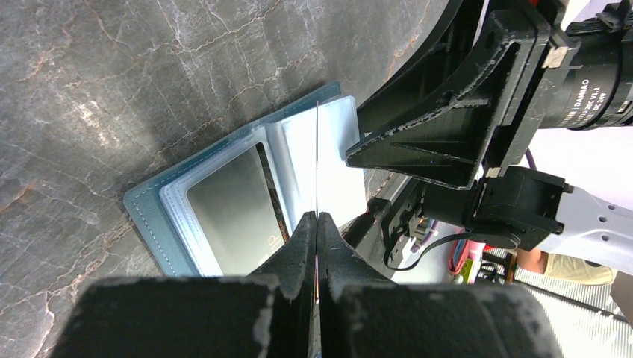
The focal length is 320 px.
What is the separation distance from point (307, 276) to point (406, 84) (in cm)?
16.7

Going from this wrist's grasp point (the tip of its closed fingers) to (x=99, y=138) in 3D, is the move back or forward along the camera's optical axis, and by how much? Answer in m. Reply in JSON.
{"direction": "back", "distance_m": 0.021}

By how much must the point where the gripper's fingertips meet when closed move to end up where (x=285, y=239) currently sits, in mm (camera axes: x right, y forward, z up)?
(-22, 67, -21)

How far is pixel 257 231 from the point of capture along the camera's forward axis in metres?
0.193

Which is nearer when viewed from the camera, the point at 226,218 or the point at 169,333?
the point at 169,333

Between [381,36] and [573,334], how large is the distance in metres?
4.920

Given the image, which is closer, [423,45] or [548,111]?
[548,111]

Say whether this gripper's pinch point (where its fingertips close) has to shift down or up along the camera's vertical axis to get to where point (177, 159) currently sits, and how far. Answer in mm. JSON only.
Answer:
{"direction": "up", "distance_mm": 29}

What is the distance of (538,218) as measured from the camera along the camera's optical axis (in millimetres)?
320

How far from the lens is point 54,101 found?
0.114 meters

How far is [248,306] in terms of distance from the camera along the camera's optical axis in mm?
32

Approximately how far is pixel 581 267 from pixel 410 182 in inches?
51.96

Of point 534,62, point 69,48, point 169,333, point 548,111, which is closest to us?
point 169,333

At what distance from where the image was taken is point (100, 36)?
4.75 inches

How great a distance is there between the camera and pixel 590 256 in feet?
1.043

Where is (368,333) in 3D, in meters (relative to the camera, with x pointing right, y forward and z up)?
(0.004, 0.030, -0.014)

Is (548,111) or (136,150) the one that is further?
(548,111)

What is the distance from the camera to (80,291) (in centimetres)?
13.4

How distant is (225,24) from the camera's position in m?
0.160

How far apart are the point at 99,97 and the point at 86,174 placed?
0.101 ft

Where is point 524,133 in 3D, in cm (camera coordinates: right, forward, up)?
(10.7, 16.9, 2.5)

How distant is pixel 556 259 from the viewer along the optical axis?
1338 millimetres

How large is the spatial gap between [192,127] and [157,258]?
0.066 metres

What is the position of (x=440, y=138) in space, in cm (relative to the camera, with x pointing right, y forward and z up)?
(7.0, 19.0, 2.5)

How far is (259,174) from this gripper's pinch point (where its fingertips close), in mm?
54

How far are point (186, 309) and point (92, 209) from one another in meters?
0.128

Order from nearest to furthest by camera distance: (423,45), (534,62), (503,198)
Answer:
(534,62) → (423,45) → (503,198)
